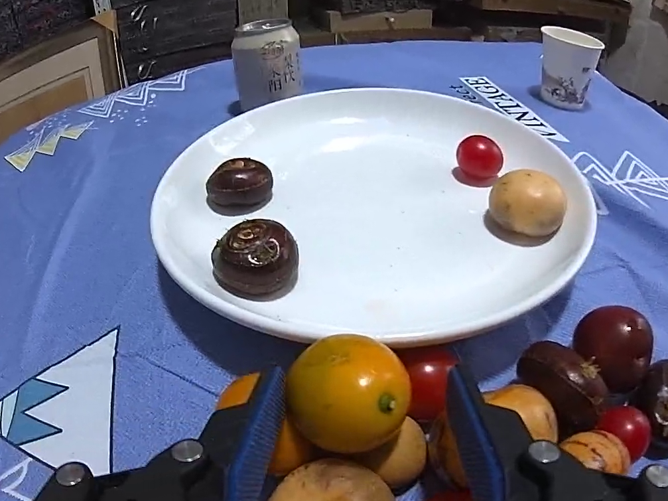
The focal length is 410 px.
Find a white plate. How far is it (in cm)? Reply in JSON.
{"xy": [357, 314], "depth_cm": 18.6}
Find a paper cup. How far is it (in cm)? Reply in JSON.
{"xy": [569, 67], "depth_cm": 36.3}
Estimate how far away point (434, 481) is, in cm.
13.9
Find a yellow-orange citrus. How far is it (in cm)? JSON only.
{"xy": [346, 392], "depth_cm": 10.8}
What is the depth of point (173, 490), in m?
0.063
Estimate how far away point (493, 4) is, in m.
1.073
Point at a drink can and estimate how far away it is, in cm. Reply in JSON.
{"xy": [265, 65], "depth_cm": 32.9}
